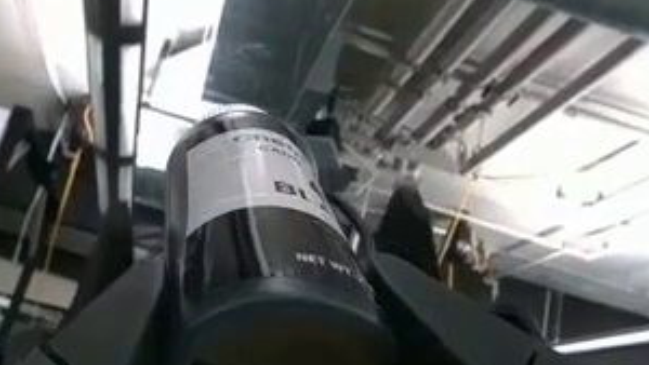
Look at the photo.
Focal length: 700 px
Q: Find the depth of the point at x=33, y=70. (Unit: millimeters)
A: About 3510 millimeters
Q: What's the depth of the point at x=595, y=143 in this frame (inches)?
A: About 147.0 inches
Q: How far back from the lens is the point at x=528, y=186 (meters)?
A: About 4.111 meters
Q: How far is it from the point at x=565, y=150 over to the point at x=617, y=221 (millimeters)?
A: About 642 millimeters
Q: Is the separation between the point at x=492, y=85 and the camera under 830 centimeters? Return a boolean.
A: True
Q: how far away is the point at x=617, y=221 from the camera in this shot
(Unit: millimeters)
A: About 4177 millimeters
